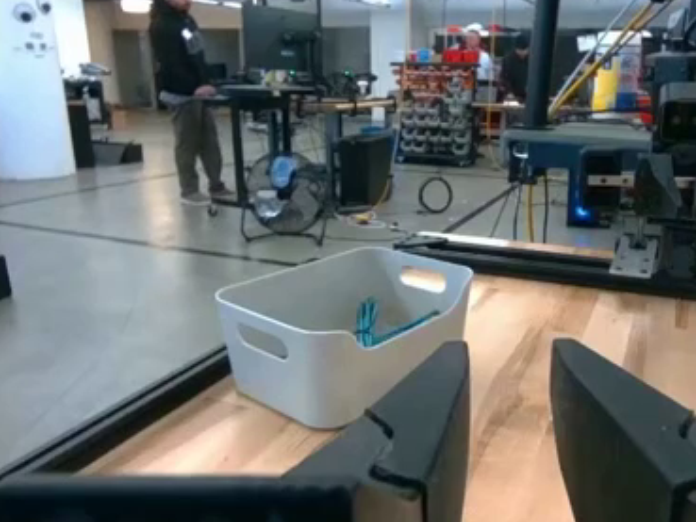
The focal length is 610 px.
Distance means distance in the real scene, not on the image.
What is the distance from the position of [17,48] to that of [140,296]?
7.806ft

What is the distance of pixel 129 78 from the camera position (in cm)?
505.3

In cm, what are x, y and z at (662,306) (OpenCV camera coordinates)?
(27.3, 4.0, 49.5)

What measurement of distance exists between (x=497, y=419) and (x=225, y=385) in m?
0.199

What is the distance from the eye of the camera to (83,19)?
4859 mm

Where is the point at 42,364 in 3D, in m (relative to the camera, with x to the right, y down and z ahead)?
(-0.947, 0.326, 2.104)

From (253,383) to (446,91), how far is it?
3.763 metres

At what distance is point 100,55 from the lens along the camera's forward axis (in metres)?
4.962

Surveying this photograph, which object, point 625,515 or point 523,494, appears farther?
point 523,494

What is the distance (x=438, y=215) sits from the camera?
3128 mm

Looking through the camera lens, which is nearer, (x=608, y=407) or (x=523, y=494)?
(x=608, y=407)

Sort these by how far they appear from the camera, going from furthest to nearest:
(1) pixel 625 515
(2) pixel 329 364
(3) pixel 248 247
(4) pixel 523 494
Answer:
(3) pixel 248 247 → (2) pixel 329 364 → (4) pixel 523 494 → (1) pixel 625 515

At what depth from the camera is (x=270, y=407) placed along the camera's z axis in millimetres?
429

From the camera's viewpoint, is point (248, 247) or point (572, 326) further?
point (248, 247)

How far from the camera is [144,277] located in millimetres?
2741

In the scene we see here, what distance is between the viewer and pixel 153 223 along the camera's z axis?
10.954ft

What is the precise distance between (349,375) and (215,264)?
247.7 centimetres

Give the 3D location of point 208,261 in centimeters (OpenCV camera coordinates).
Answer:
(-60.9, -0.1, 287.5)

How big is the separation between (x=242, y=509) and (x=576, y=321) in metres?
0.492

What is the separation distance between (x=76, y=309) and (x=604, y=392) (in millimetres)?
2641

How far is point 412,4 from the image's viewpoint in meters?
4.281

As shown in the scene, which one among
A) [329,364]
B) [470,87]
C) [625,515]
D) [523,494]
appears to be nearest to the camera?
[625,515]

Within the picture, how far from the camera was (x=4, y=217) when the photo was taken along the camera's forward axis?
357.7cm
